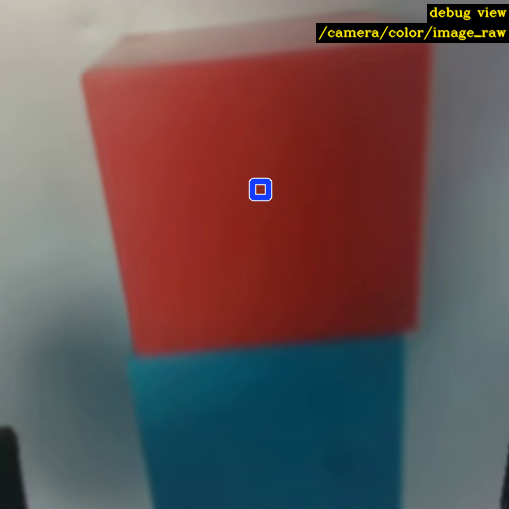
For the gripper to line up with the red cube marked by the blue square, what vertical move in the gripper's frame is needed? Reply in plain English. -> Approximately 0.058 m up.
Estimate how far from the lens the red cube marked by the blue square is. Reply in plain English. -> The camera is 0.079 m from the red cube marked by the blue square.
